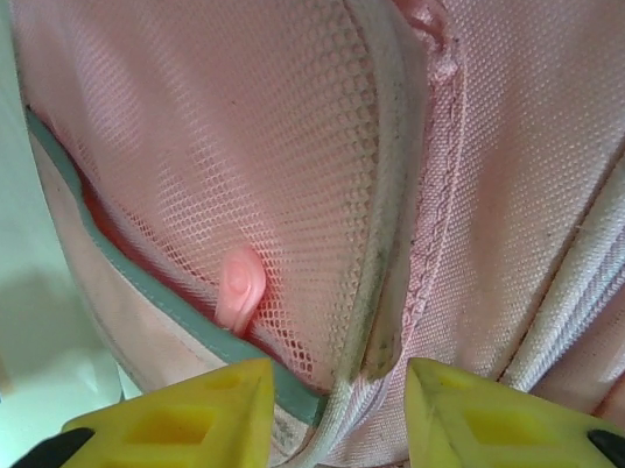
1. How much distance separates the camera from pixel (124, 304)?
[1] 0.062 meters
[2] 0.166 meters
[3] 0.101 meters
[2] 0.166 meters
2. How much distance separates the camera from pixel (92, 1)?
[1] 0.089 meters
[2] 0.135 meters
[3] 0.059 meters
[2] 0.135 meters
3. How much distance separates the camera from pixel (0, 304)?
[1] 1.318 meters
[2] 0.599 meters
[2] 0.599 meters
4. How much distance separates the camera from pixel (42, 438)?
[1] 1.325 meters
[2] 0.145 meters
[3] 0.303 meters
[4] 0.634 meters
[4] 0.634 meters
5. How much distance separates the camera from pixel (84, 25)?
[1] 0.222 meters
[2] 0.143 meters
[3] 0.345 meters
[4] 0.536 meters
[2] 0.143 meters
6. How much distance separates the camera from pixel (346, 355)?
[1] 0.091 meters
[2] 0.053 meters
[1] 0.091 meters
